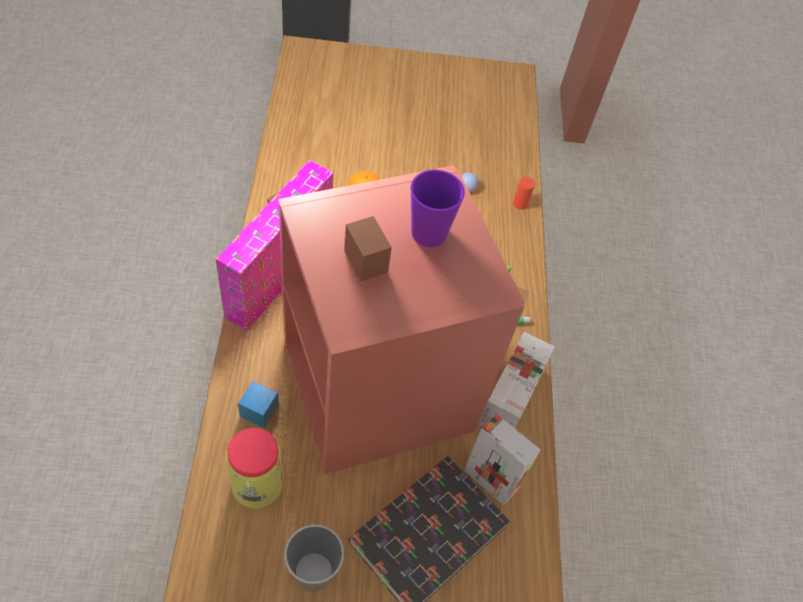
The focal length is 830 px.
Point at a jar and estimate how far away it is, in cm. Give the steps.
Location: (254, 467)
Edge pixels: (227, 469), (281, 466)
Size in pixels = √((281 - 227)² + (469 - 466)²) = 54 px
True size ≈ 8.1 cm
Distance = focal length · true size / size in pixels = 830 · 8.1 / 54 = 124.5 cm
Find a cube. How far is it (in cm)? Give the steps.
Location: (258, 404)
Edge pixels: (242, 396), (274, 412)
Size in pixels = √((274 - 242)² + (412 - 396)²) = 36 px
True size ≈ 6.0 cm
Distance = focal length · true size / size in pixels = 830 · 6.0 / 36 = 138.3 cm
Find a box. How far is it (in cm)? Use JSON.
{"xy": [260, 253], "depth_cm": 142.9}
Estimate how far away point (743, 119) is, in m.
3.030
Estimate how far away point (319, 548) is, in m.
1.310
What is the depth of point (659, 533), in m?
2.113
